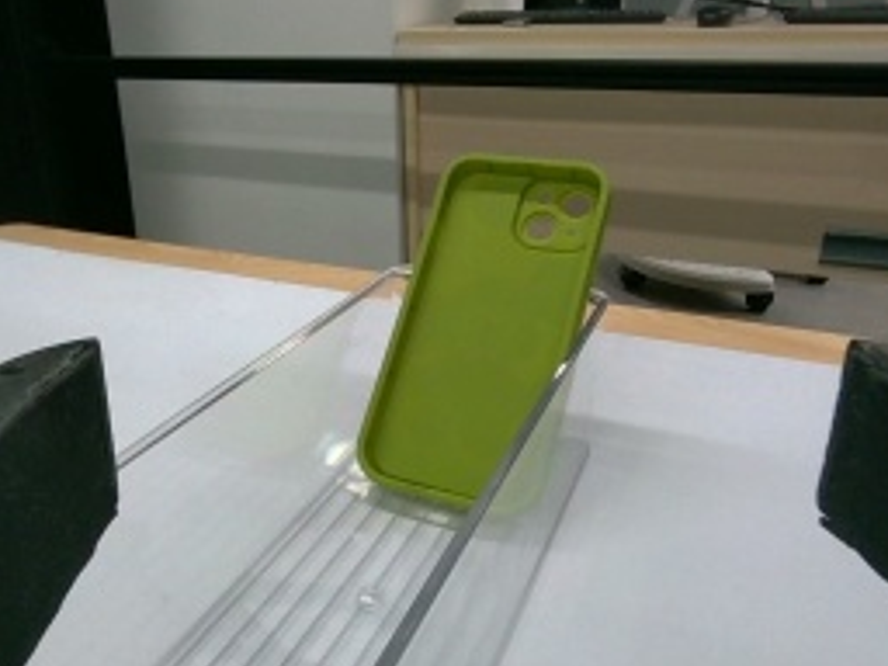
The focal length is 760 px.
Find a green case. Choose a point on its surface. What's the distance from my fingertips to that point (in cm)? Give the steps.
Where the fingertips would meet: at (457, 361), depth: about 11.2 cm
Green case: at (508, 251), depth: about 32.4 cm
Forward = object depth - fingertip depth = 32.4 - 11.2 = 21.2 cm
Right of the fingertips: about 3.9 cm
Down from the fingertips: about -3.5 cm
Straight-line distance = sqrt(forward^2 + right^2 + down^2) = sqrt(21.2^2 + 3.9^2 + (-3.5)^2) = 21.8 cm
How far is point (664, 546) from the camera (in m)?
0.269
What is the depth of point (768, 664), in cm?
22.0
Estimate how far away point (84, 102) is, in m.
1.578
